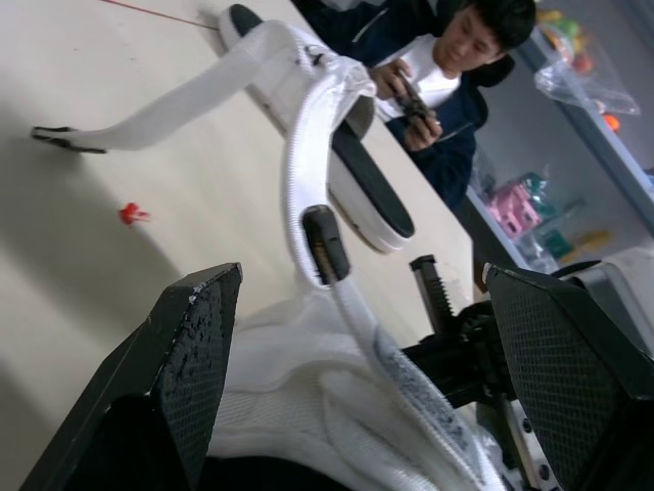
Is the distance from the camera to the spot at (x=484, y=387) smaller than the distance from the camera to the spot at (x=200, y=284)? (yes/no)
No.

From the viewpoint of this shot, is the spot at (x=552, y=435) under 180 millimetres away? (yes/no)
Yes.

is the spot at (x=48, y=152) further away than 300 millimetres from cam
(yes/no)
No.

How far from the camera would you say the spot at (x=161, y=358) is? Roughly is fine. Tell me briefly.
About 60 millimetres.

